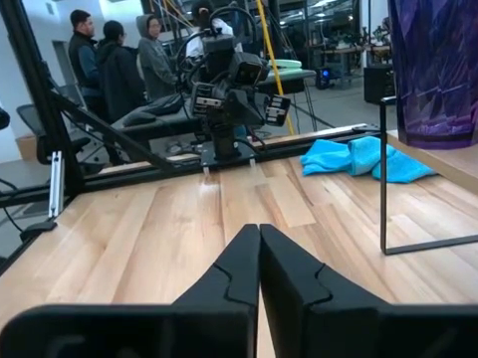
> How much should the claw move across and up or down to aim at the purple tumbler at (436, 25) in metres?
0.134 m right / 0.080 m up
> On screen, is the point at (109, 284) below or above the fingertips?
below
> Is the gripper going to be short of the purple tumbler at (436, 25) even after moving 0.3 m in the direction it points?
no
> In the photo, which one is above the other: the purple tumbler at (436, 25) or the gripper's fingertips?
the purple tumbler at (436, 25)
